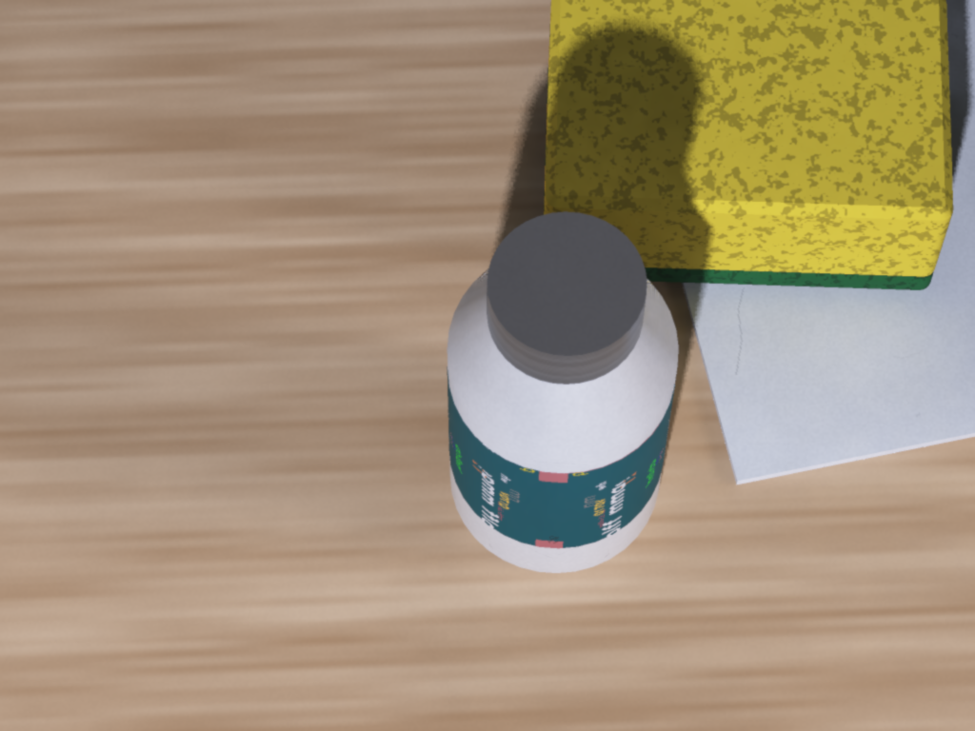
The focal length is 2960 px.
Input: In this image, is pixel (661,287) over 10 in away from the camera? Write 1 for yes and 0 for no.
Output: 1
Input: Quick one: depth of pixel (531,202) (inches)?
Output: 26.3 in
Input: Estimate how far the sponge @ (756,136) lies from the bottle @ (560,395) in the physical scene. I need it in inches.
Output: 3.8 in
